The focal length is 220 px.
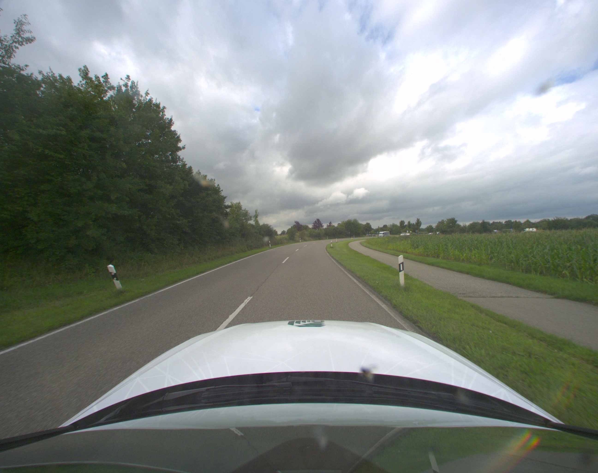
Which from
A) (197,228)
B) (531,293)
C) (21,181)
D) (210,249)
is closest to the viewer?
(531,293)

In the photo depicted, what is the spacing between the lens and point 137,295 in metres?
6.52

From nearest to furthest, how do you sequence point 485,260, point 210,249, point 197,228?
point 485,260
point 197,228
point 210,249

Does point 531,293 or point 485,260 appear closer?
point 531,293

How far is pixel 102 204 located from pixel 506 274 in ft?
55.7

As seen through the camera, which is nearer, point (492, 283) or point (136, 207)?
point (492, 283)

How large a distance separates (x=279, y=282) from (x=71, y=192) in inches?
366

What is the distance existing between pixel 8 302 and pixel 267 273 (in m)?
7.44

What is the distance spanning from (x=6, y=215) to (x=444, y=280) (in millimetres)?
16953

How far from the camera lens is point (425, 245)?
17.7m

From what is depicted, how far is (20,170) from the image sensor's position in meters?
8.38

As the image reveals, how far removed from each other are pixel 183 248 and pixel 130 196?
695cm

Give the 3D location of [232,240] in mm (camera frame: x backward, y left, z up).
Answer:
(-26916, 8540, -570)

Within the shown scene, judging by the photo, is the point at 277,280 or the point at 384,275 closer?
the point at 277,280

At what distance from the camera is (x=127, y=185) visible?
10.5 metres

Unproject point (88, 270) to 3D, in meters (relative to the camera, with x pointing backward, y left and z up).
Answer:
(-9.96, 9.56, -1.56)

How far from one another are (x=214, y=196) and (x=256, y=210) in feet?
69.4

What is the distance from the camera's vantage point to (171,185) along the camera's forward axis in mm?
14810

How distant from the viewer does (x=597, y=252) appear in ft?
23.2

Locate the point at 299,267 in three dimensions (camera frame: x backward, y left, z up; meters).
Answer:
(-11.78, 0.18, -1.67)

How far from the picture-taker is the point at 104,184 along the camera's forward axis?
1020cm

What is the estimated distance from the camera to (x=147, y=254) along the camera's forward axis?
13307 millimetres

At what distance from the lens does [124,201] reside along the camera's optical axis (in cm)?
1093
